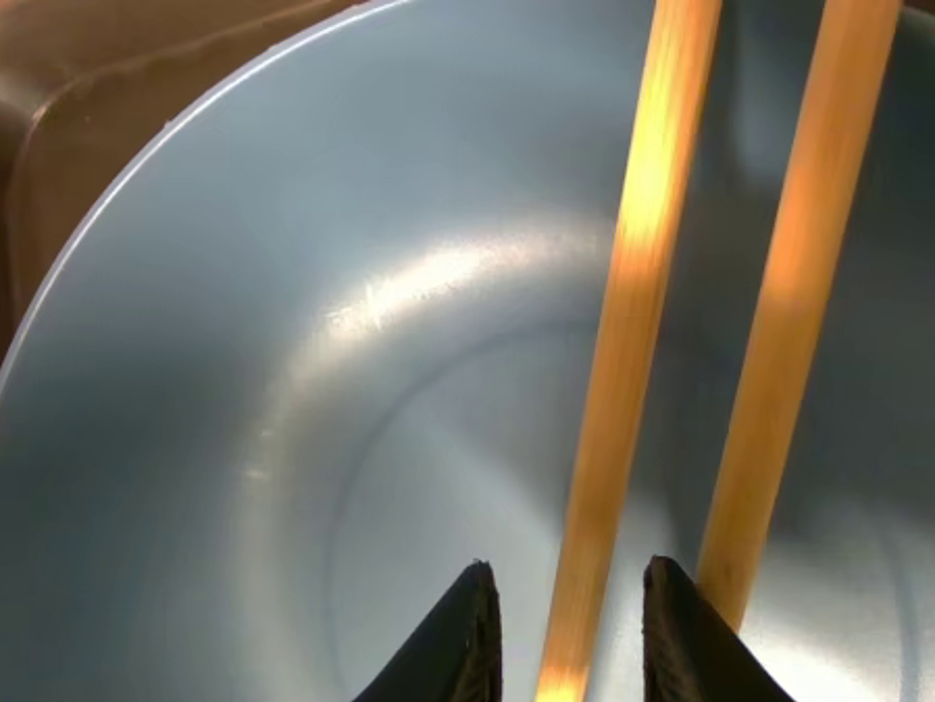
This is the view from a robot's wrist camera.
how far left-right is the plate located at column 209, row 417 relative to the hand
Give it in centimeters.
left by 7.1 centimeters
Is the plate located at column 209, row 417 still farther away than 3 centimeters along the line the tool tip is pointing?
yes
